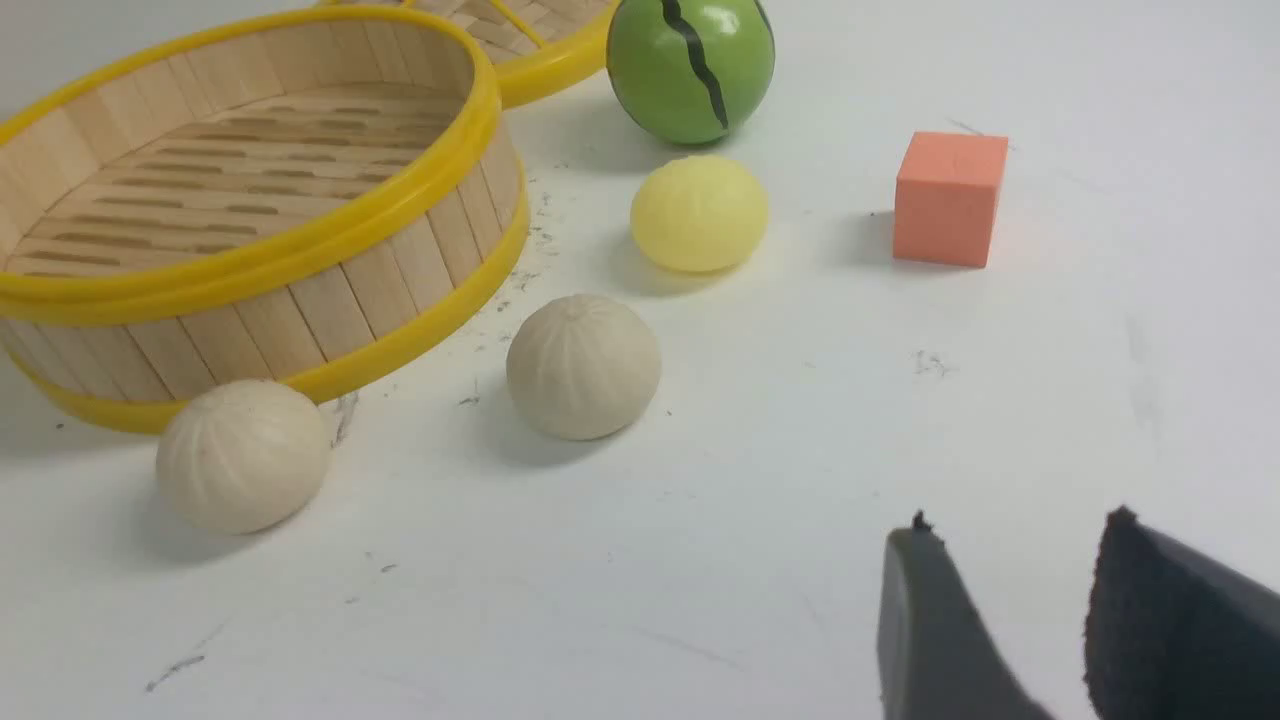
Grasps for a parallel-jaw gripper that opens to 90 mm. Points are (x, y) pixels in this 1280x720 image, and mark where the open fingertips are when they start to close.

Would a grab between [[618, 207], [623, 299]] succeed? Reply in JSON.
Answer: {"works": false, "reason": "slips"}

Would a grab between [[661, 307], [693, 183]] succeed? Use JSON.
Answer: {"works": true}

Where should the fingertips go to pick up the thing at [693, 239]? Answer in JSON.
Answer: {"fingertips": [[621, 267], [781, 213]]}

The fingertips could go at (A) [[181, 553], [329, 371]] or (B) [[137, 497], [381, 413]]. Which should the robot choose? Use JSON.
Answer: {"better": "B", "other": "blocked"}

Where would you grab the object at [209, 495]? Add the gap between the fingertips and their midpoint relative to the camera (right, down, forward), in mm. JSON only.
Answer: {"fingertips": [[156, 542], [356, 424]], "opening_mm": 68, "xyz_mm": [-128, 34, 294]}

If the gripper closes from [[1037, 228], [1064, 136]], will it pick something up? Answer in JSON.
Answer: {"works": false, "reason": "slips"}

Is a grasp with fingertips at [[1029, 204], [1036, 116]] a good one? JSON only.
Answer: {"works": false, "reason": "finger_hits_object"}

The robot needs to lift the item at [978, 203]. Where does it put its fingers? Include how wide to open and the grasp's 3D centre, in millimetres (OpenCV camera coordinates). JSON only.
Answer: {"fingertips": [[872, 213], [1028, 228]], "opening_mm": 57, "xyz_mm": [109, -59, 344]}

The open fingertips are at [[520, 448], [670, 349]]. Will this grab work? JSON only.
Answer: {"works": true}

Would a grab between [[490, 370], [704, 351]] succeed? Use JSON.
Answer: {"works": true}

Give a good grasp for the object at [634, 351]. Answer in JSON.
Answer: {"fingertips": [[475, 383], [710, 401]]}

